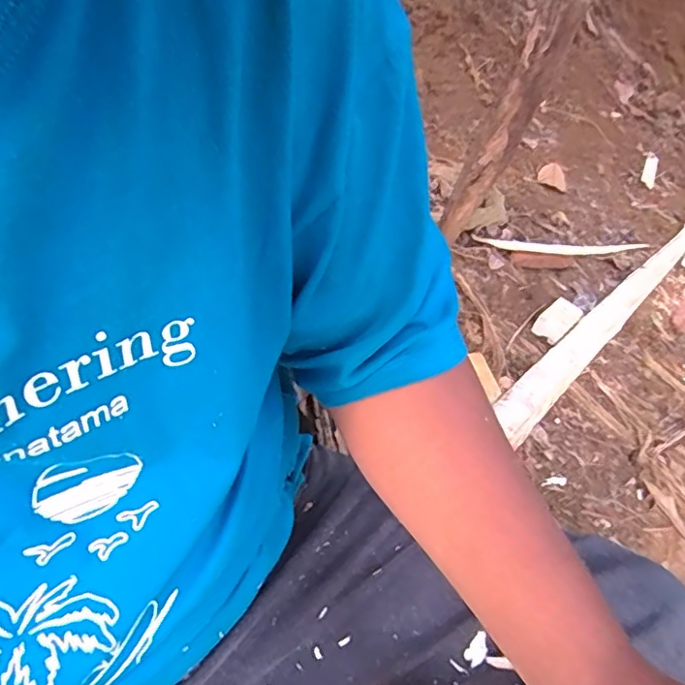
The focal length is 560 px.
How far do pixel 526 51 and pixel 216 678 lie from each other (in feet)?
2.35

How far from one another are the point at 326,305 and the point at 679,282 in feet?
3.65

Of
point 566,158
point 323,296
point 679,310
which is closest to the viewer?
point 323,296

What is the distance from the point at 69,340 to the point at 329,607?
26.3cm

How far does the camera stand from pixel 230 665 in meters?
0.33

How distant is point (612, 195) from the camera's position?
132.9 cm

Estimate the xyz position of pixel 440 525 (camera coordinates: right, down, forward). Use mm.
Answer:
(48, 90, 275)

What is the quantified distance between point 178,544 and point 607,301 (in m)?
0.91

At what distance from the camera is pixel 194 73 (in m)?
0.18

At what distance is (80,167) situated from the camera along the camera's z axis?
16.6 centimetres

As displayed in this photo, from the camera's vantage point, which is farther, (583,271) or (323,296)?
(583,271)

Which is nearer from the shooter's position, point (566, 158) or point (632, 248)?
point (632, 248)

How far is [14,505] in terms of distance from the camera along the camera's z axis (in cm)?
20.9

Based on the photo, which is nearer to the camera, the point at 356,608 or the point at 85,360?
the point at 85,360

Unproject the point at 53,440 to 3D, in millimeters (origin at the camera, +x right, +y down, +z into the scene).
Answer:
(-102, 35, 198)

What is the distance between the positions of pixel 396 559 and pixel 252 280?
259 mm

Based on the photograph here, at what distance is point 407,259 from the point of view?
0.29 m

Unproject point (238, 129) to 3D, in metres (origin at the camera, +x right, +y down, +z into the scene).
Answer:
(-0.035, -0.072, 0.190)

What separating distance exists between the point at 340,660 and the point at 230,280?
0.894ft

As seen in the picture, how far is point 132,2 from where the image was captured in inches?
6.35

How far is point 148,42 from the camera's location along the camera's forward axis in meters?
0.17

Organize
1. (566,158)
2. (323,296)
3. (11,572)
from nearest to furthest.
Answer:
(11,572)
(323,296)
(566,158)

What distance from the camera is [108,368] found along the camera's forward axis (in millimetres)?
203
